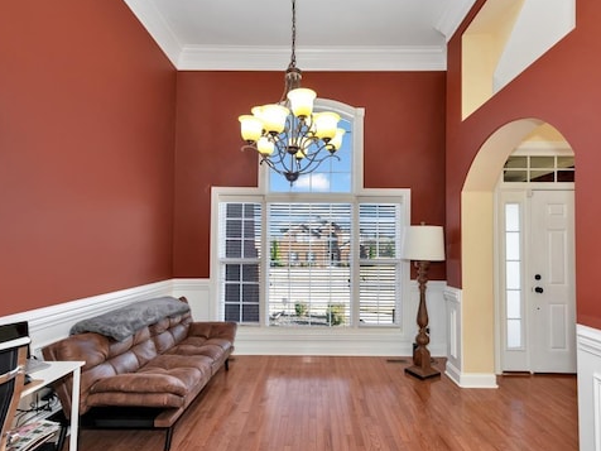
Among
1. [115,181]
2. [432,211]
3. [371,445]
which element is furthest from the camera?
[432,211]

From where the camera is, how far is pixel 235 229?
4.80m

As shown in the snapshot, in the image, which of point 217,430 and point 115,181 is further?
point 115,181

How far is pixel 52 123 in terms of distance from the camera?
263cm

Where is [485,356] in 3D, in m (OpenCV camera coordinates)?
(1.92, 1.36, 3.38)

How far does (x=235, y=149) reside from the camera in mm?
4736

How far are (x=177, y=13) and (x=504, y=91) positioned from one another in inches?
140

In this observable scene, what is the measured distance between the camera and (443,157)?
178 inches

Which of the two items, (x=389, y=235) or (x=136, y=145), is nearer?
(x=136, y=145)

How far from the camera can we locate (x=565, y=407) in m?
2.86

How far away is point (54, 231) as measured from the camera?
2.63 metres

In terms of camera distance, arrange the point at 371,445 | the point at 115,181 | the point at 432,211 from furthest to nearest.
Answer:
the point at 432,211 > the point at 115,181 > the point at 371,445

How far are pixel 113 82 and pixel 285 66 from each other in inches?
85.8

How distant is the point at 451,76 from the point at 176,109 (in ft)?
11.5

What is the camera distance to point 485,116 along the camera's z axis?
10.3 ft

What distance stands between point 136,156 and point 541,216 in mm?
4519

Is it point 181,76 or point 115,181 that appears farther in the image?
point 181,76

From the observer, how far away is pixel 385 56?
15.1ft

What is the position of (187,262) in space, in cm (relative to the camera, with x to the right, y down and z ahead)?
(-147, 50, 472)

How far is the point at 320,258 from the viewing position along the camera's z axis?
4.64 meters

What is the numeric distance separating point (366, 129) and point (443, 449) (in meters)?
3.69

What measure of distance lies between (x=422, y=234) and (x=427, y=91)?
6.95ft

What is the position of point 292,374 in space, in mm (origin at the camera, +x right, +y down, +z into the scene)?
(-78, 1673, 3822)
